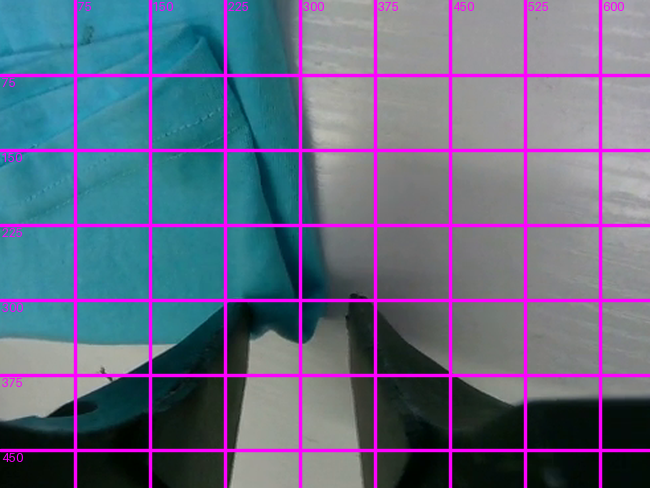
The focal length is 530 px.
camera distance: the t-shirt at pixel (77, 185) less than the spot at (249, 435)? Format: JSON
{"answer": true}
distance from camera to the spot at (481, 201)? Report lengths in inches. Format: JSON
{"answer_in": 5.0}
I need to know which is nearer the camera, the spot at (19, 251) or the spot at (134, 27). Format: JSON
{"answer": "spot at (134, 27)"}
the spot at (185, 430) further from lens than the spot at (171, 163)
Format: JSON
{"answer": false}
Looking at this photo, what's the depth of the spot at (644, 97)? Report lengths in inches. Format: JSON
{"answer_in": 4.3}
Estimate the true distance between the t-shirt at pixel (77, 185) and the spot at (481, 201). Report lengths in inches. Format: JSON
{"answer_in": 4.5}
